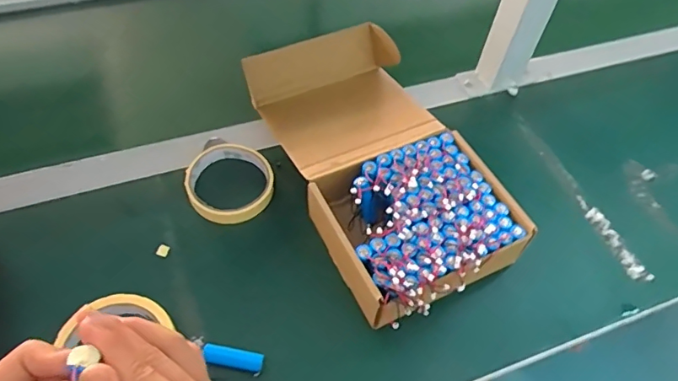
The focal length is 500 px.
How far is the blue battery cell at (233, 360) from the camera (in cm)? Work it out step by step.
Edge pixels: (202, 351), (263, 365)
Actual size ≈ 5.0 cm
Size in pixels = sqrt((263 - 202)^2 + (365 - 351)^2) = 63 px
Distance = focal length * actual size / size in pixels = 500 * 5.0 / 63 = 39.7 cm
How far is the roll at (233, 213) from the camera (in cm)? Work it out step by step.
Edge pixels: (183, 183), (274, 183)
Actual size ≈ 9.2 cm
Size in pixels = 274 - 183 = 91 px
Distance = focal length * actual size / size in pixels = 500 * 9.2 / 91 = 50.5 cm
